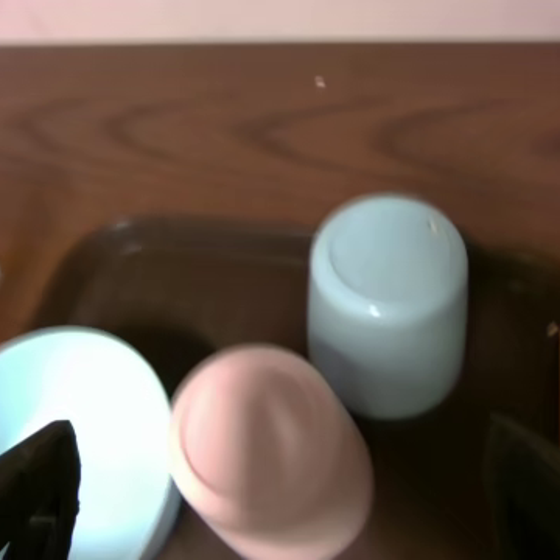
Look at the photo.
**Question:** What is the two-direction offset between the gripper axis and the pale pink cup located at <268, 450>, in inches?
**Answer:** 0.2 in to the left / 1.6 in down

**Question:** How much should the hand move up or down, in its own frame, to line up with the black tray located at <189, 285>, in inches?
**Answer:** 2.1 in down

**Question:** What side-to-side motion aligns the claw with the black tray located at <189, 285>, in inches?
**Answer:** 2.3 in to the left

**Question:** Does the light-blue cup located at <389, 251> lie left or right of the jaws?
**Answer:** Right

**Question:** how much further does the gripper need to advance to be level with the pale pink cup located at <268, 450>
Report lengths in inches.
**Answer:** 1.8 in

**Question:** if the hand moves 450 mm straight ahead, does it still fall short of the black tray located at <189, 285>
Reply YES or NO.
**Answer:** NO

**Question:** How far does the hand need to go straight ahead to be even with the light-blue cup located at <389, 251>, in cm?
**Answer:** 10.0 cm

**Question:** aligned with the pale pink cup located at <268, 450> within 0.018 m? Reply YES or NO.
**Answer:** NO

